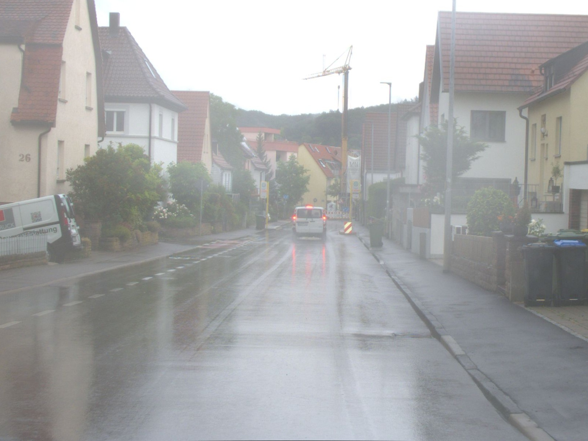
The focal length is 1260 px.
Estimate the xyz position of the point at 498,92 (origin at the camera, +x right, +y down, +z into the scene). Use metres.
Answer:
(8.94, -5.59, 55.15)

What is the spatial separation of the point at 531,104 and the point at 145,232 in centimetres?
1897

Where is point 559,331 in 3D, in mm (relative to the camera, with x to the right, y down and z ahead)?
(3110, 1288, 14750)

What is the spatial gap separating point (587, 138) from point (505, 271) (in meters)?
19.7

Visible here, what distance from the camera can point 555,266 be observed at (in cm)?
1869

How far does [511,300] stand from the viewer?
19884 mm

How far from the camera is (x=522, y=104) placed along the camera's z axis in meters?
55.1

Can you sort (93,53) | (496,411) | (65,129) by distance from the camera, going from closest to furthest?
(496,411), (65,129), (93,53)

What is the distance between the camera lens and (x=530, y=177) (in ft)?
181

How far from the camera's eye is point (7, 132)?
4242 centimetres

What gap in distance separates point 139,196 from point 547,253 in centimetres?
2705

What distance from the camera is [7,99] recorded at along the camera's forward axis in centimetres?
4236

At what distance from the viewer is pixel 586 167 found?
1484 inches

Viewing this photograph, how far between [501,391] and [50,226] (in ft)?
84.9

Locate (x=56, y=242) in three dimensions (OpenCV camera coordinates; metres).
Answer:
(-6.10, 0.55, 32.25)

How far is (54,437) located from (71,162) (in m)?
37.6

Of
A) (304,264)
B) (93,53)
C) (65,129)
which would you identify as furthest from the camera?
(304,264)

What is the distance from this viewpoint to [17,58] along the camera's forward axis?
42.3 metres

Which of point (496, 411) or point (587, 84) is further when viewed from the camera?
point (587, 84)

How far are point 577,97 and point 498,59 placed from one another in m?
14.3

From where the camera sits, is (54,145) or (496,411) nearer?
(496,411)

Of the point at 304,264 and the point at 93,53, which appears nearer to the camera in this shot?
the point at 93,53

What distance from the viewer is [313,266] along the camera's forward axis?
67.4 metres
